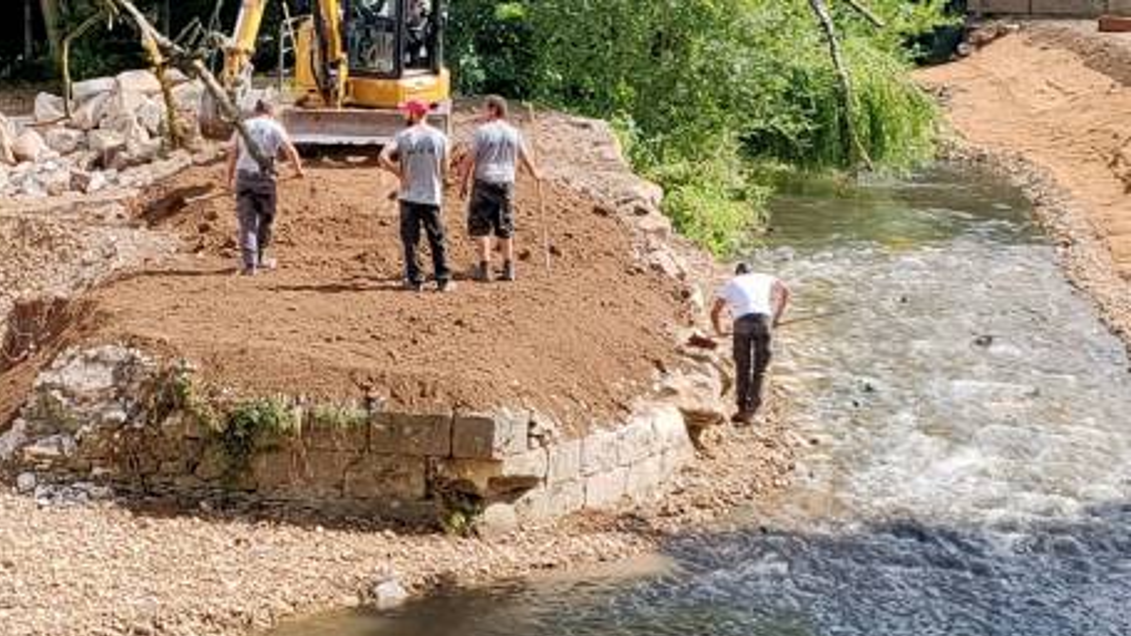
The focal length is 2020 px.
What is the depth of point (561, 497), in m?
14.074
